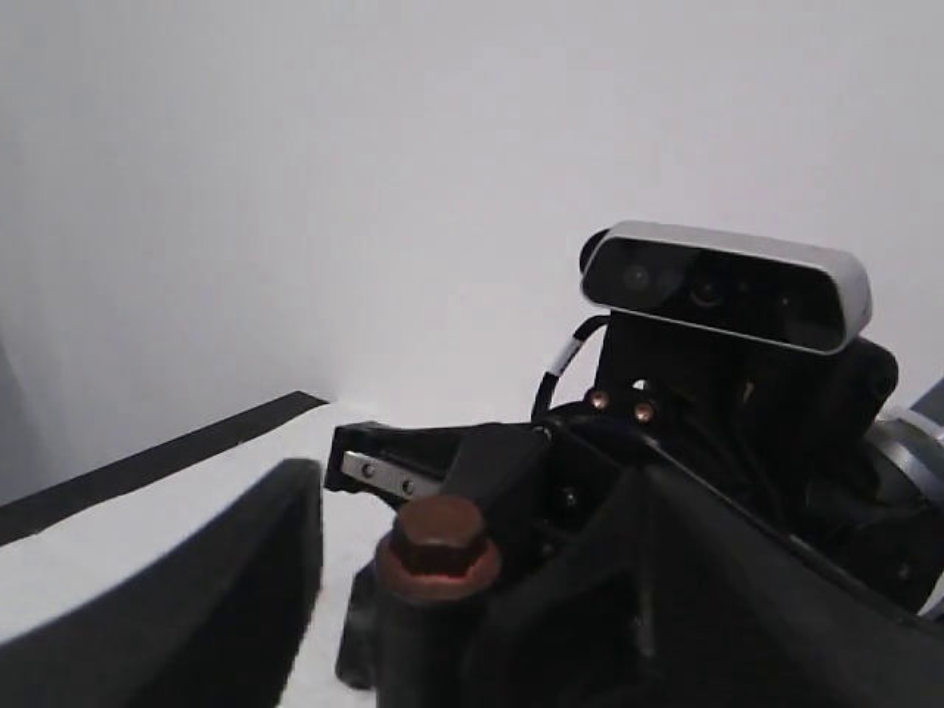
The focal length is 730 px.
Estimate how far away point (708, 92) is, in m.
0.631
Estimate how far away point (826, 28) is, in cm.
57.7
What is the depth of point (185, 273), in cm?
100.2
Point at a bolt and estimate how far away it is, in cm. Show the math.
Position in the image: (437, 539)
Edges: (391, 533), (486, 537)
Size in the image = sqrt((486 - 391)^2 + (537 - 533)^2) = 95 px
Real size ≈ 1.7 cm
Distance = focal length * real size / size in the image = 730 * 1.7 / 95 = 13.1 cm
